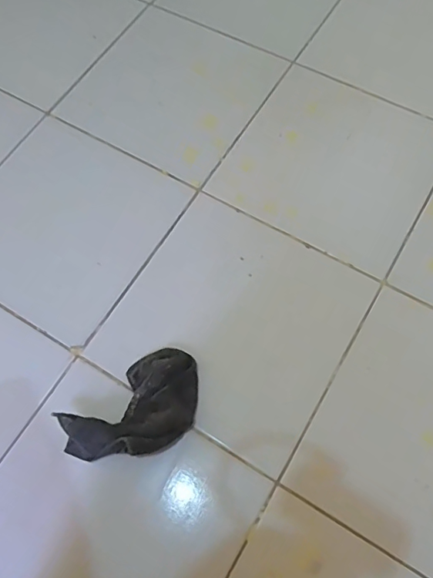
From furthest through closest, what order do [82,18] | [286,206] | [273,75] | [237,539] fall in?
1. [82,18]
2. [273,75]
3. [286,206]
4. [237,539]

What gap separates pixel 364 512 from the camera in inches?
21.51

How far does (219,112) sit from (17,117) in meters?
0.64

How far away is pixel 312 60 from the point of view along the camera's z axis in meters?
0.81

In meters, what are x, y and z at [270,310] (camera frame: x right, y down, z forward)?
(0.074, 0.029, 0.656)

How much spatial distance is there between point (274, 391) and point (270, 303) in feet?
0.39

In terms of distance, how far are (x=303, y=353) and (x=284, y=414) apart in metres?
0.08

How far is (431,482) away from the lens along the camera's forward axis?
1.856ft

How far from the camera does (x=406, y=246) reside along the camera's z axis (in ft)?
2.22

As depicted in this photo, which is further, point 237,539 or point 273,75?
point 273,75

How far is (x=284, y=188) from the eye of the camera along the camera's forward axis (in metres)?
0.71

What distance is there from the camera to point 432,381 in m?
0.62

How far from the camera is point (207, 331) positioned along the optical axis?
0.65 metres

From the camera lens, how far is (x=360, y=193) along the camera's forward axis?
0.71 metres

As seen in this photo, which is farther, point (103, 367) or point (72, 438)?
point (103, 367)

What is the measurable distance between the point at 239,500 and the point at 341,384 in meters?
0.19

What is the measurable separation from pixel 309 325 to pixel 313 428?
134 mm

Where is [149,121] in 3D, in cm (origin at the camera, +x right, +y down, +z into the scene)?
(-10.6, -26.4, 76.4)

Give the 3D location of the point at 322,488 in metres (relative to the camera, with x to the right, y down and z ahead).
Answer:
(0.122, 0.230, 0.556)

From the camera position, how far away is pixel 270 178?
72.1 cm

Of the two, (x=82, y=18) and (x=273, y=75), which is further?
(x=82, y=18)

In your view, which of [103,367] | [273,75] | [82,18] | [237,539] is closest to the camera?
[237,539]

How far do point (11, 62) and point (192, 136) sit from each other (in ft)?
1.69
